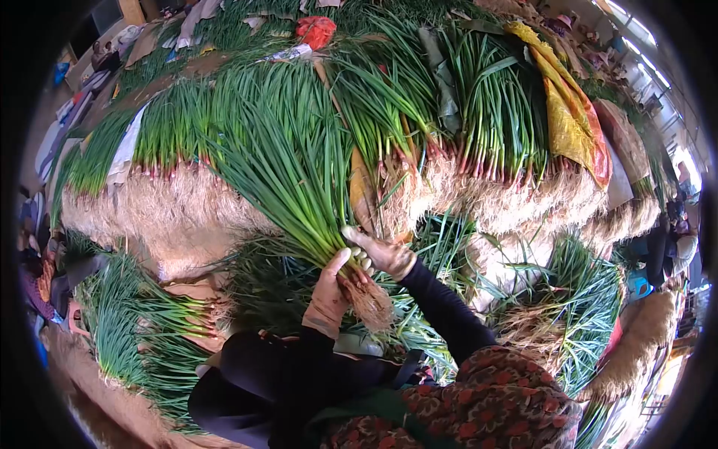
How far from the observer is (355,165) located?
0.596 meters

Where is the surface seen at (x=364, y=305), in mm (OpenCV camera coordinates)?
(-5, 131, 358)

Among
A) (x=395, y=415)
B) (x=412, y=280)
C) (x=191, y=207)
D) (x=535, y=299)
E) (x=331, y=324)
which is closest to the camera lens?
(x=395, y=415)

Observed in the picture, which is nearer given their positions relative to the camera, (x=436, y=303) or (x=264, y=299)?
(x=436, y=303)

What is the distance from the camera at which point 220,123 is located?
19.71 inches

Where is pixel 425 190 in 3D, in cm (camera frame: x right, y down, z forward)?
(13.5, -8.1, 52.1)

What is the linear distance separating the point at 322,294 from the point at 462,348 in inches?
10.50

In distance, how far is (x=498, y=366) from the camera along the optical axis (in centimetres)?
20.0

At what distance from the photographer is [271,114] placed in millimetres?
520

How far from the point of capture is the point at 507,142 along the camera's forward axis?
1.447ft

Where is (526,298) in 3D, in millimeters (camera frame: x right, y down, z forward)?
(536, 245, 611)

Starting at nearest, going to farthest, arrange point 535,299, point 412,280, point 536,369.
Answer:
point 536,369 < point 412,280 < point 535,299

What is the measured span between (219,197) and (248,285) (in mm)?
318

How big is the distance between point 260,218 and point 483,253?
62.8 cm

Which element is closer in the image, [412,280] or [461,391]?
[461,391]

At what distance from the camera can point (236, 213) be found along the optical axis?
0.515 metres

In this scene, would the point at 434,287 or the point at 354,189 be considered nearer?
the point at 434,287

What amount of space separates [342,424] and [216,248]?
726 millimetres

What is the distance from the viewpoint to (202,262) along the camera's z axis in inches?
28.24

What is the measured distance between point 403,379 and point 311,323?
0.221 m

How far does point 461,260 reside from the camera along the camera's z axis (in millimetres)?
682

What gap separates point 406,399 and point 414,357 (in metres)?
0.223

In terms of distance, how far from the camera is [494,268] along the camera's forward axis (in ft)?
2.034
